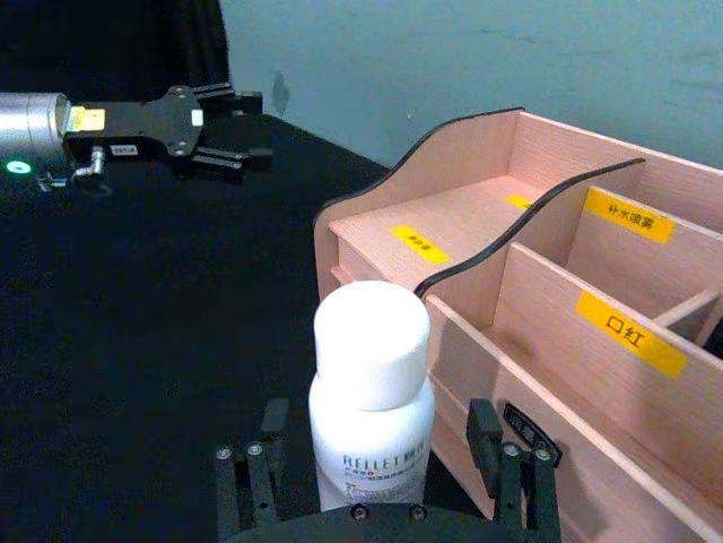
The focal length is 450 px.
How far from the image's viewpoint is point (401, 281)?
0.834 feet

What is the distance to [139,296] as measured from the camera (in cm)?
38.1

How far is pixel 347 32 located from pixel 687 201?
18.89 inches

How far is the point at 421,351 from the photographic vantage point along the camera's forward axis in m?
0.13

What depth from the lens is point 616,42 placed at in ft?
1.12

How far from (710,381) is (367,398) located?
140mm

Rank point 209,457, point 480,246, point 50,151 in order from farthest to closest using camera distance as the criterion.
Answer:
point 50,151 > point 480,246 > point 209,457

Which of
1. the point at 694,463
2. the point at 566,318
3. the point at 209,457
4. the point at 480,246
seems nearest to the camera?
the point at 694,463

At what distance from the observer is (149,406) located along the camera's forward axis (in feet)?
0.94

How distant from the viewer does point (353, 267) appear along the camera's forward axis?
30.6 centimetres

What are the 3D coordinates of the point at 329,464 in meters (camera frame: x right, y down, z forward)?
(-0.010, 0.066, 0.151)

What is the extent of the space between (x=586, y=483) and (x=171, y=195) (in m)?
0.53

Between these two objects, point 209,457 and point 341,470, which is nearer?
point 341,470

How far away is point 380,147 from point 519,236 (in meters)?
0.41

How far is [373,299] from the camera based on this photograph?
0.14 metres

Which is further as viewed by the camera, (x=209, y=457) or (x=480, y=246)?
(x=480, y=246)

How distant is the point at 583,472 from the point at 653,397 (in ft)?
0.18

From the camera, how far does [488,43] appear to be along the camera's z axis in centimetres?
43.1

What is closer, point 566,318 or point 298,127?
point 566,318

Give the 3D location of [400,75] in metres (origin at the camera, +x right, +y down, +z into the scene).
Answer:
(0.051, -0.240, 0.543)

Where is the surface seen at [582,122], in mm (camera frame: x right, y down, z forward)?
(196, -130, 387)

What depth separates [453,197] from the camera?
34.5 cm

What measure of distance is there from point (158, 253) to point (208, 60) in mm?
611
